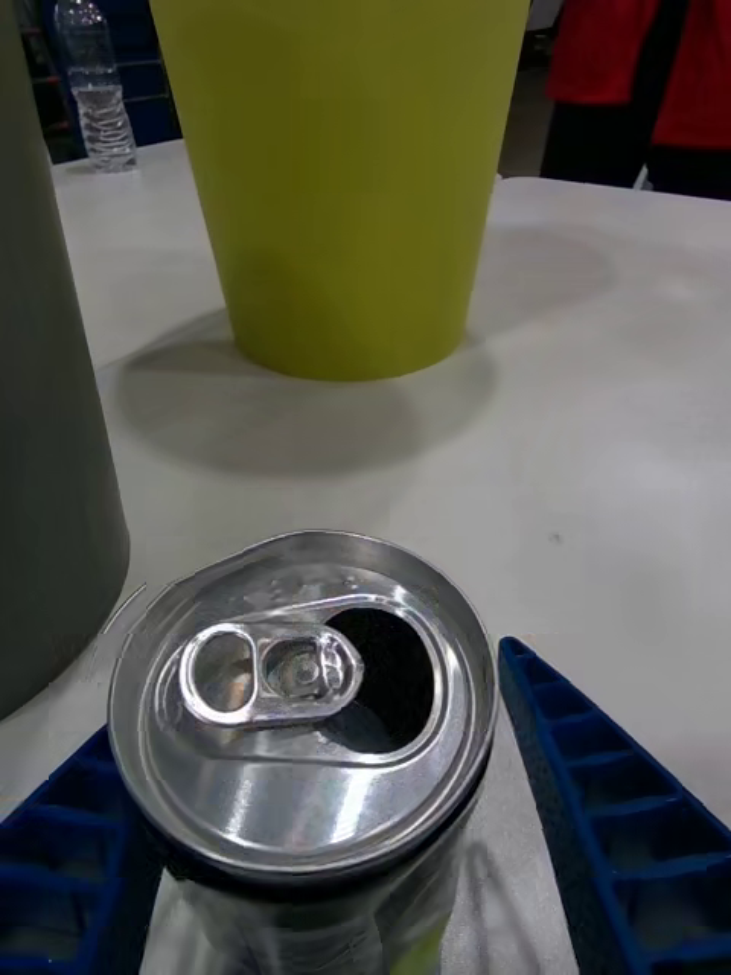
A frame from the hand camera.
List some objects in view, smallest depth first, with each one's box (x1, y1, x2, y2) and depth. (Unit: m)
gray cup: [0, 3, 129, 718]; 0.189 m
yellow-green cup: [152, 0, 527, 379]; 0.270 m
clear plastic bottle: [55, 0, 136, 172]; 0.727 m

